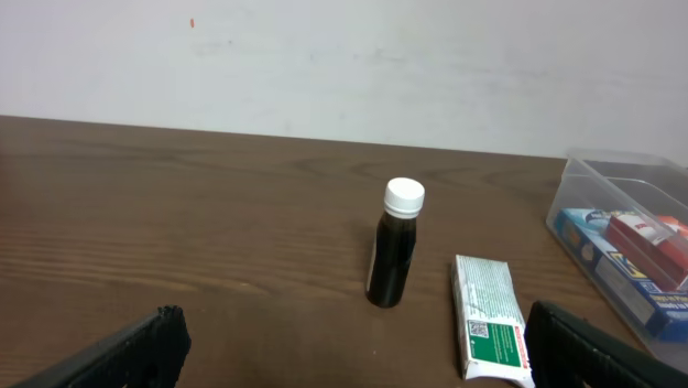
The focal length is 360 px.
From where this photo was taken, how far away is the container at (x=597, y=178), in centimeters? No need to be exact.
Around 35 centimeters.

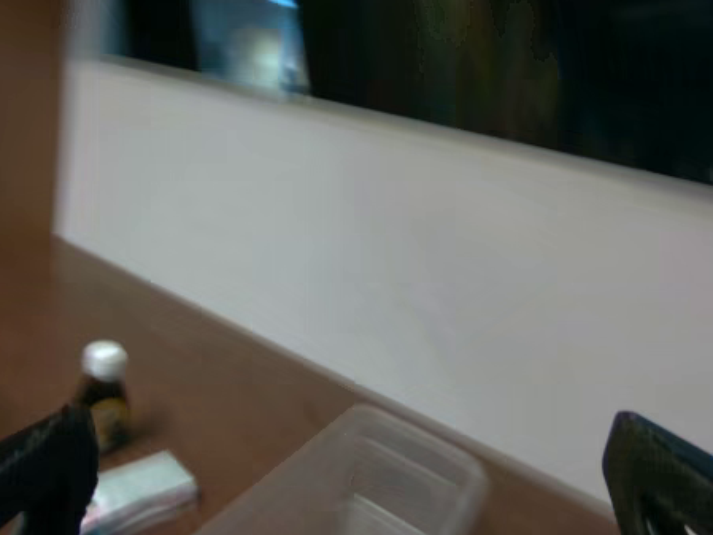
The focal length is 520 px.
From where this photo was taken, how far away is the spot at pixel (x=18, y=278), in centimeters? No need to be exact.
Around 82 centimeters.

